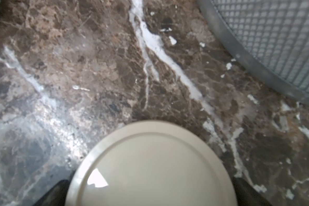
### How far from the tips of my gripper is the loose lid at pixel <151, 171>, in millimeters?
16 mm.

